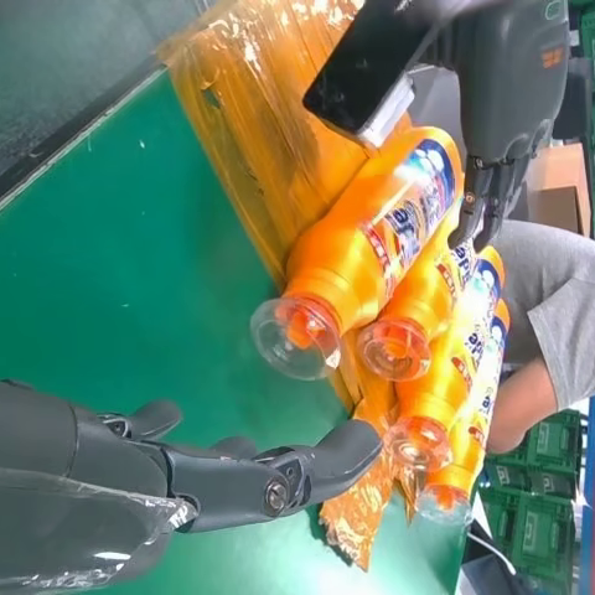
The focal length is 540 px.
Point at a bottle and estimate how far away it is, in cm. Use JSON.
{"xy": [356, 251], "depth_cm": 37.6}
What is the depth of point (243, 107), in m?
0.365
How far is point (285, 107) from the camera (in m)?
0.402
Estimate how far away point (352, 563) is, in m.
0.500
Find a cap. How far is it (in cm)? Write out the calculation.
Pixel: (294, 327)
Edges: (258, 348), (337, 328)
Size in the image = √((337 − 258)² + (348 − 328)²) = 81 px
True size ≈ 5.7 cm
Depth = focal length × true size ÷ size in the image = 540 × 5.7 ÷ 81 = 38.0 cm
